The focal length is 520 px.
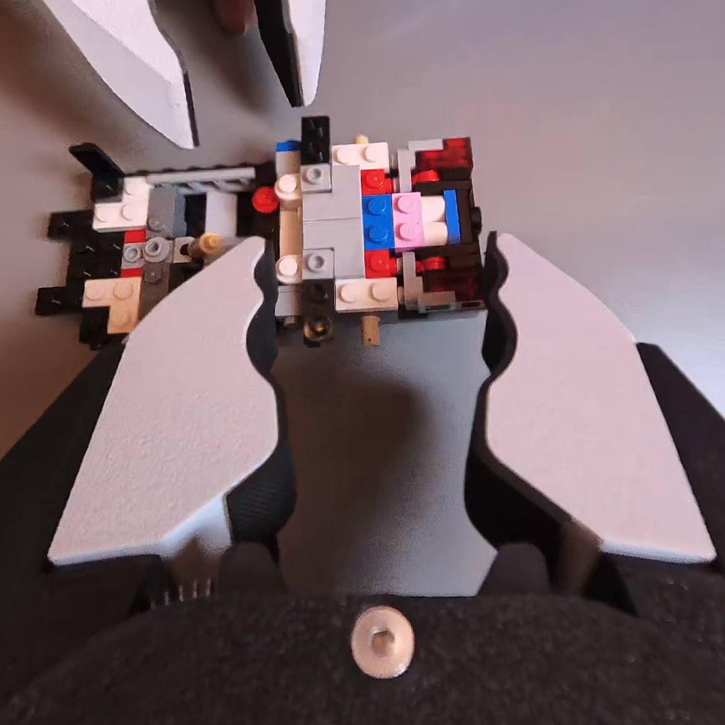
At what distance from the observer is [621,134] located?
167 millimetres

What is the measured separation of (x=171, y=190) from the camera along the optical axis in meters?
0.153

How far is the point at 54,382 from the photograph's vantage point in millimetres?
165

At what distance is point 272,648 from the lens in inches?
2.16

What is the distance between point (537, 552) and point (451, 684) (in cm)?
1.8

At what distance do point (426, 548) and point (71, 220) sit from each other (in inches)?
5.73

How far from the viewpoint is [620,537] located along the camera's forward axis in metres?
0.066

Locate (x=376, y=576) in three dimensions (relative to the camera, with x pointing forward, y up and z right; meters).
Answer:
(0.164, -0.059, 0.005)

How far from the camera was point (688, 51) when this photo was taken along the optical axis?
0.167 metres

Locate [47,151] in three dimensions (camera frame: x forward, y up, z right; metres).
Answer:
(0.166, 0.070, -0.102)

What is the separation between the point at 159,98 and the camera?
0.403 ft

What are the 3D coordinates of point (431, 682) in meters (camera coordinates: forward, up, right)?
(0.052, -0.028, 0.006)

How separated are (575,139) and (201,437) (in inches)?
6.17

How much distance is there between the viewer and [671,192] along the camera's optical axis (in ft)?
0.546

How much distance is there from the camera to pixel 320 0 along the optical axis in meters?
0.133
